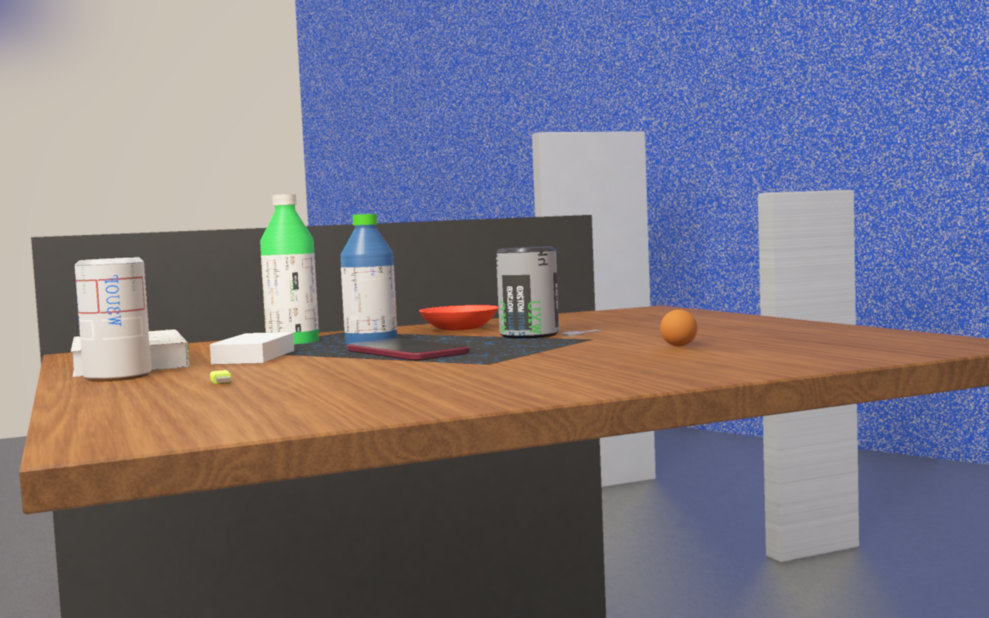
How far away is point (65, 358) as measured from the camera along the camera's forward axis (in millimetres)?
1259

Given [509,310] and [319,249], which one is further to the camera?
[319,249]

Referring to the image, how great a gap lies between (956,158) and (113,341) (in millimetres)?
3492

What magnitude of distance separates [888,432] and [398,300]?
2.904 metres

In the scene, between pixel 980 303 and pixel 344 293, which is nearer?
pixel 344 293

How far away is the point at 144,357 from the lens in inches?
41.41

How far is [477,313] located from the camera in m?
1.377

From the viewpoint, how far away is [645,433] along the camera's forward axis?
3.761 metres

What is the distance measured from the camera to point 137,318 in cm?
104.3

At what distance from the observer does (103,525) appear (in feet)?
5.217

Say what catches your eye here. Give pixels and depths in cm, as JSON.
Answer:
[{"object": "bottle", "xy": [368, 283], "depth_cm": 125.6}, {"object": "box", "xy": [252, 348], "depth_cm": 112.6}]

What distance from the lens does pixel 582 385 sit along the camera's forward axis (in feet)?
2.879

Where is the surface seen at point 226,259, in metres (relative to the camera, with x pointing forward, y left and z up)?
(1.639, 0.426, 0.078)

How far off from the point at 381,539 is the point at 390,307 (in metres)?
0.634

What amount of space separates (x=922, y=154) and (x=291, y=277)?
3207 mm

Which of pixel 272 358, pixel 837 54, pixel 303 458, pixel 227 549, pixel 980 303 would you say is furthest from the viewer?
pixel 837 54

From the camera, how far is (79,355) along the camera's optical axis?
3.562ft

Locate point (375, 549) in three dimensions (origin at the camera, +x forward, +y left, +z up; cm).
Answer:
(176.1, 20.4, -41.1)
